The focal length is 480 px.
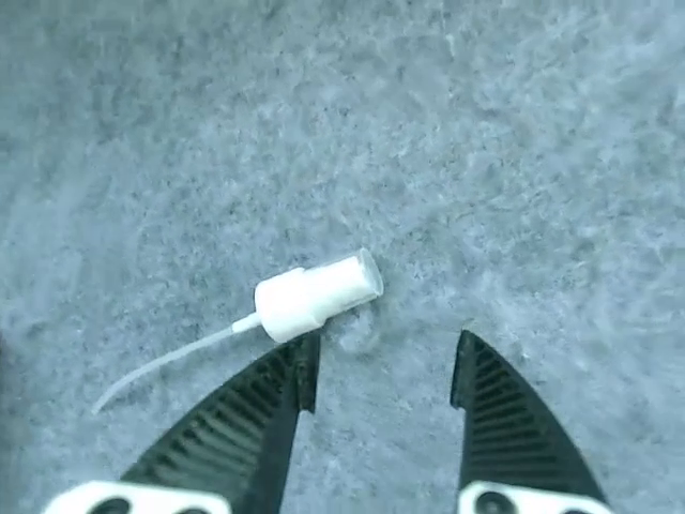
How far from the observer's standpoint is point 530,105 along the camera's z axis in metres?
0.158

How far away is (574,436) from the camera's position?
164 millimetres

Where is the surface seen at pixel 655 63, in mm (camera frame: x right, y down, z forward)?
(93, -60, 148)

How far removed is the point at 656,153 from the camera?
15.0cm

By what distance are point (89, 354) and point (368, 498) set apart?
135 mm

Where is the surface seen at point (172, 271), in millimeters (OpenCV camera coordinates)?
(-75, 6, 199)

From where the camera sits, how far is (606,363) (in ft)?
0.521

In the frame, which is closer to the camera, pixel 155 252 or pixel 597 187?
pixel 597 187

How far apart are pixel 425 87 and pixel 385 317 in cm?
8.2

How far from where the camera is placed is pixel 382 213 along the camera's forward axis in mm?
174

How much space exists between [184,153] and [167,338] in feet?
0.252

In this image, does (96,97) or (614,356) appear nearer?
(614,356)

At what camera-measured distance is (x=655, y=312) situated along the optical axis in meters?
0.154

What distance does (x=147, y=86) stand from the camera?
0.639ft

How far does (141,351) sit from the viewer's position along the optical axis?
20.7cm

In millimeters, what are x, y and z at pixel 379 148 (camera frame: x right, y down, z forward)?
(9, -39, 172)

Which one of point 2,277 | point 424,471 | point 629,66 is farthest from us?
point 2,277

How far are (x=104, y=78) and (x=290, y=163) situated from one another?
3.54 inches

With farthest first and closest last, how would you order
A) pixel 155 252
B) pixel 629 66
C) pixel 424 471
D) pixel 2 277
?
pixel 2 277 > pixel 155 252 > pixel 424 471 > pixel 629 66

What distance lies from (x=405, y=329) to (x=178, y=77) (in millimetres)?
132

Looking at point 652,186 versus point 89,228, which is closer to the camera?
point 652,186

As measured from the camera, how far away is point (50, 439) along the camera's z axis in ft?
0.738

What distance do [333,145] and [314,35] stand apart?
4.0 centimetres
